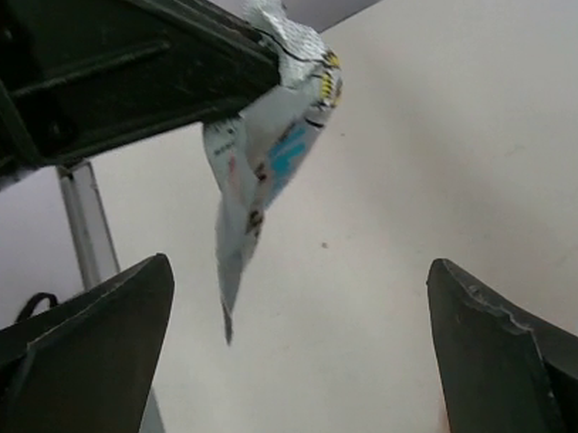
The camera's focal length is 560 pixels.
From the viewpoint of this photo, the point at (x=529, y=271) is 473 millimetres away.
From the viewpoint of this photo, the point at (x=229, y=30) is 161 millimetres away.
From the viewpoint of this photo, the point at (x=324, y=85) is 149 millimetres away.
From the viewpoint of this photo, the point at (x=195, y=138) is 654 millimetres away.
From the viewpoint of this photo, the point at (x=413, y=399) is 460 millimetres away.
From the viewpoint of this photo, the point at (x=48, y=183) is 691 millimetres away.
